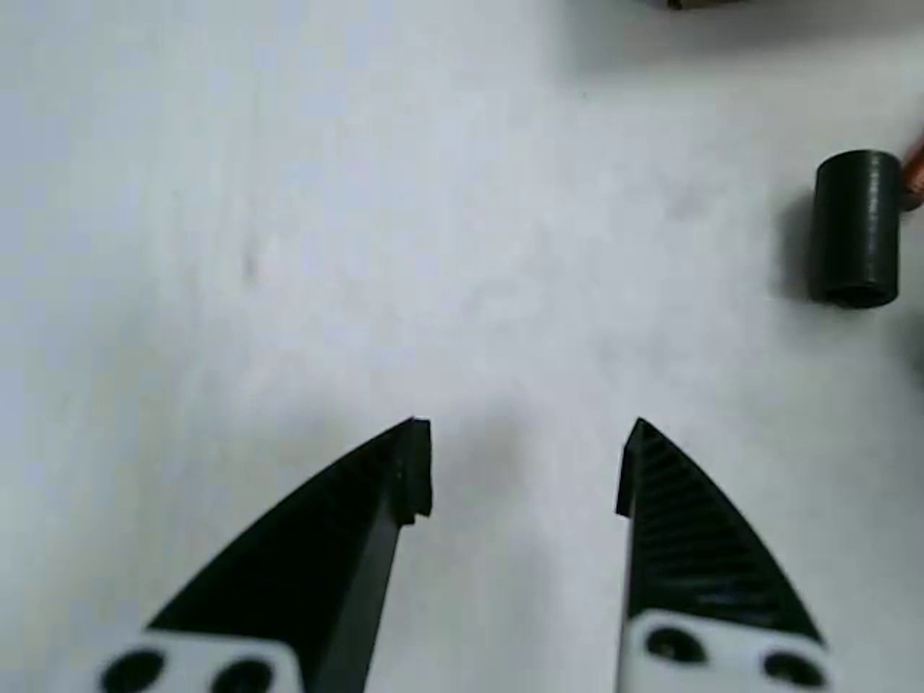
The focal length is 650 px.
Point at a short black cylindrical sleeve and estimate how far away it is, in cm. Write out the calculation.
Position in the image: (855, 233)
Edge pixels: (853, 306), (858, 150)
Apparent size = √((858 - 853)² + (306 - 150)²) = 156 px
Physical size ≈ 3.6 cm
Distance from the camera = focal length · physical size / apparent size = 650 · 3.6 / 156 = 15.0 cm
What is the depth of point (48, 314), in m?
0.198
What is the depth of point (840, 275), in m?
0.146
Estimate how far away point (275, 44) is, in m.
0.219
